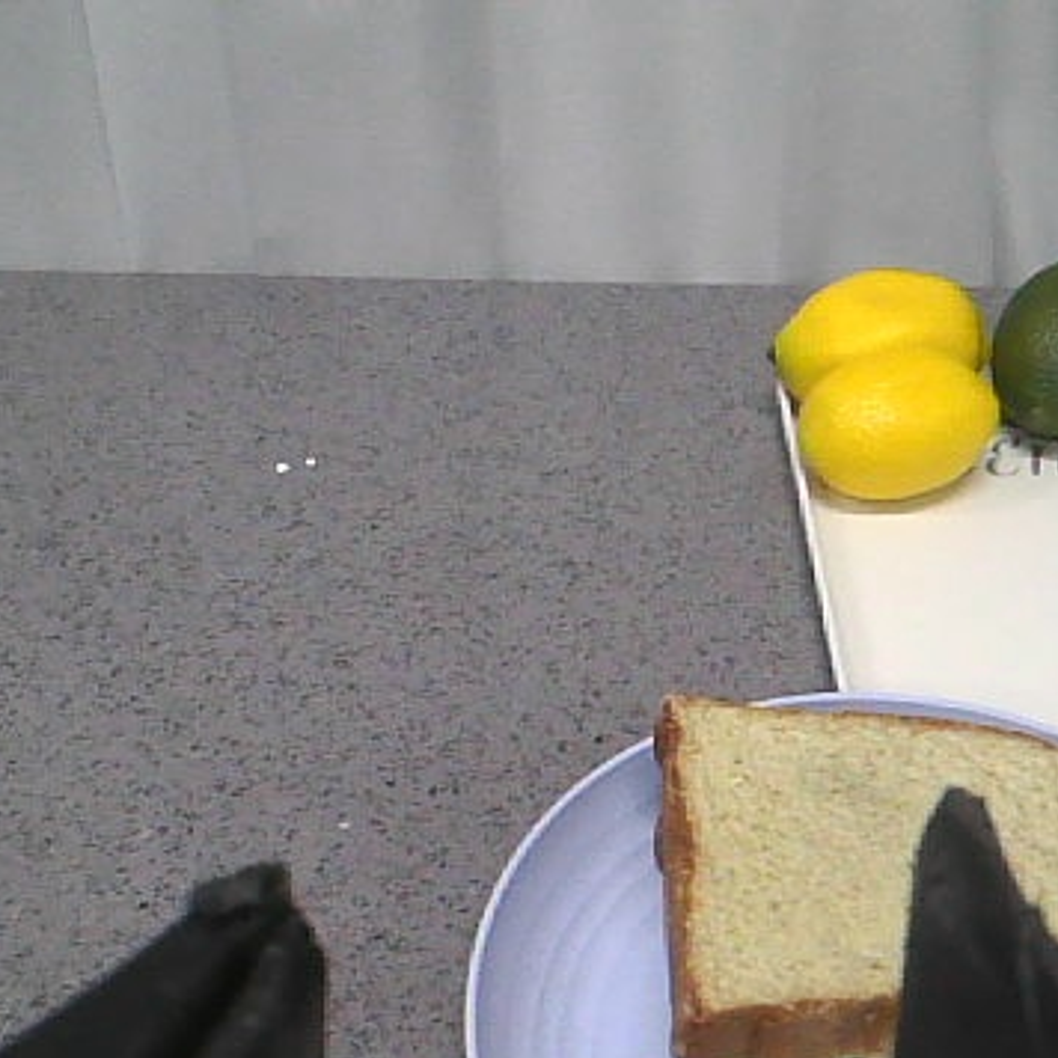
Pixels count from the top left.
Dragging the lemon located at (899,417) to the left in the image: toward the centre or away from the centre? Toward the centre.
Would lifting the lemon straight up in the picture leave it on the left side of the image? No.
